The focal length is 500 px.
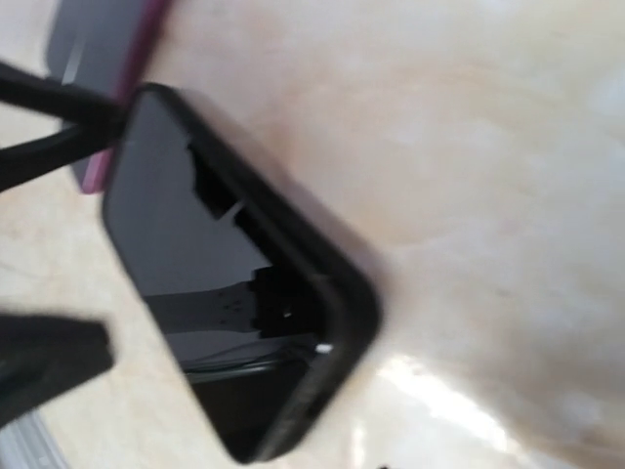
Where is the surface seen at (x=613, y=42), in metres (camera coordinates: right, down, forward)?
(0.065, -0.041, 0.092)

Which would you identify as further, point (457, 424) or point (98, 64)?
point (98, 64)

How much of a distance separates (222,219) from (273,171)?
2.3cm

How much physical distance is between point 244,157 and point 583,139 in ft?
0.36

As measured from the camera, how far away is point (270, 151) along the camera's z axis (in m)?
0.16

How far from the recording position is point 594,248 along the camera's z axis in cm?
9.7

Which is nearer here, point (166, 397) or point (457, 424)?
point (457, 424)

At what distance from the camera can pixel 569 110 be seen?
100 millimetres

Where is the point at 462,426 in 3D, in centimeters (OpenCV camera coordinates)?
(3.9, 4.8, 11.8)

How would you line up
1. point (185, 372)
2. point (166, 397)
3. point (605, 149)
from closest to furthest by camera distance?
point (605, 149)
point (185, 372)
point (166, 397)

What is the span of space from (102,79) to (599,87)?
0.742 feet

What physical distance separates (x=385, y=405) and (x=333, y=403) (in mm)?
19

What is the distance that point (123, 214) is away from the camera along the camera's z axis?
211mm

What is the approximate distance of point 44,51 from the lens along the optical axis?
31.4cm

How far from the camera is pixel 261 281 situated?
0.471 feet

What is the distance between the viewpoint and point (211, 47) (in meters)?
0.19

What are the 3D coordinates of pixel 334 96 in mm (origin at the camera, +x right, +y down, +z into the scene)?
(8, -41, 145)

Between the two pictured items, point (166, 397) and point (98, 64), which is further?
point (98, 64)

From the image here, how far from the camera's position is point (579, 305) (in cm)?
9.9

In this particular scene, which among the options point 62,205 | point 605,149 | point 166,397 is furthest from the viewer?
point 62,205

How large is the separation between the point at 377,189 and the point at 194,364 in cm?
8.8

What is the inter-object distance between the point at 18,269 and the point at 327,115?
1.123 ft

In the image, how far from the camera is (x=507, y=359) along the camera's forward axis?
0.11 m
